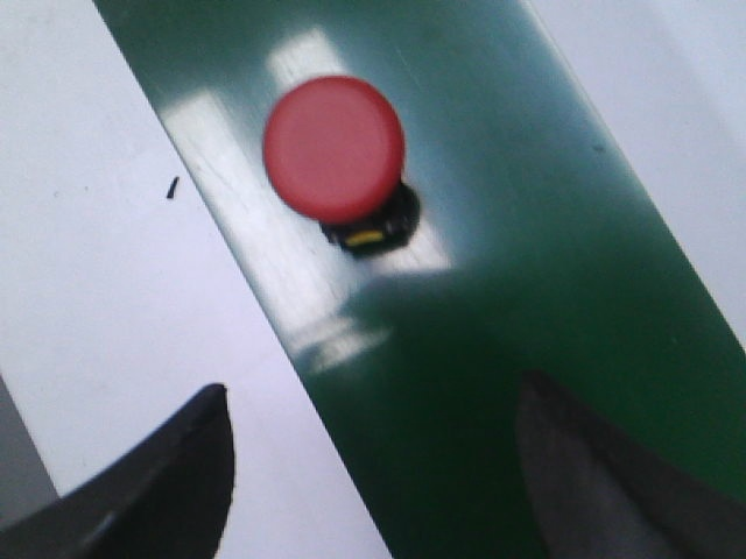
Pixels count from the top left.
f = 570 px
Relative to where the gripper currently aims, the red button @ x=332, y=133 lies 12 millimetres left and 51 millimetres up.
Counting only the direction the gripper points, the red button @ x=332, y=133 is ahead of the jaw tips by 48 millimetres.
